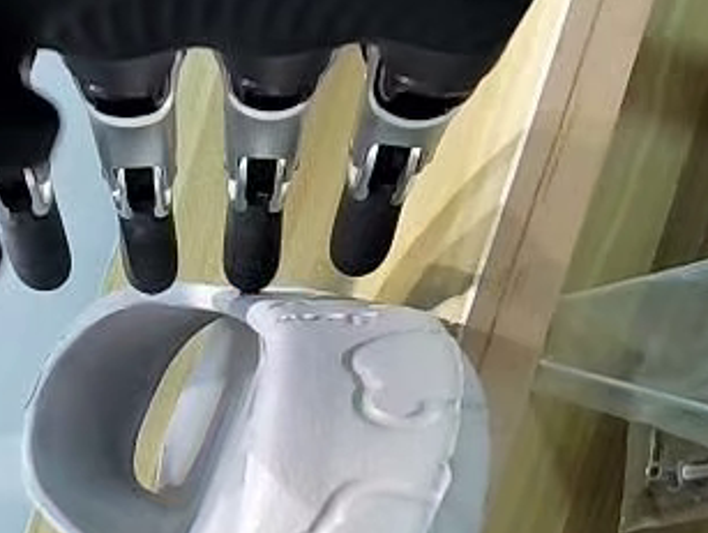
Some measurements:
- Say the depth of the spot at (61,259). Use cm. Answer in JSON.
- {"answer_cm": 15.8}
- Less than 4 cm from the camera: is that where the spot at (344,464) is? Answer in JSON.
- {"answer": false}
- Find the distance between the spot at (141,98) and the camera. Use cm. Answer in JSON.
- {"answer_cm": 11.8}
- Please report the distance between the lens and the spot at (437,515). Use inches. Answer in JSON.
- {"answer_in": 3.9}
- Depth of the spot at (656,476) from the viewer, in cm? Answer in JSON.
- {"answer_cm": 31.5}
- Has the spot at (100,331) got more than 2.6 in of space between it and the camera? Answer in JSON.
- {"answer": true}
